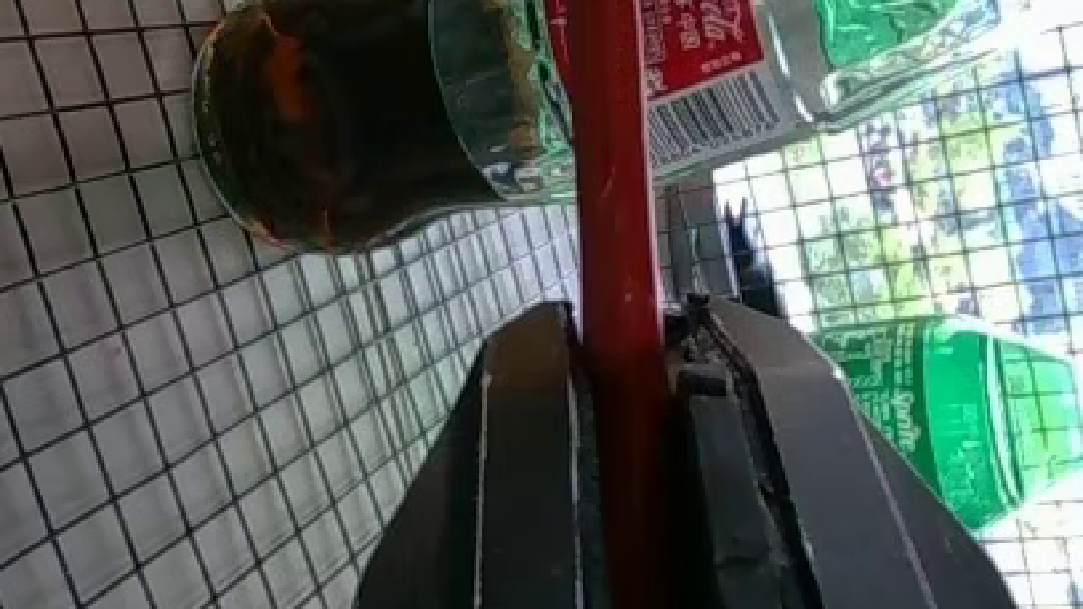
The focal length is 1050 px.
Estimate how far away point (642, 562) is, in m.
0.076
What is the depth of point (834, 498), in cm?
6.6
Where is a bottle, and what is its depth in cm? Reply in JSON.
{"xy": [993, 413], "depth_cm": 27.6}
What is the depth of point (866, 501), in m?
0.066
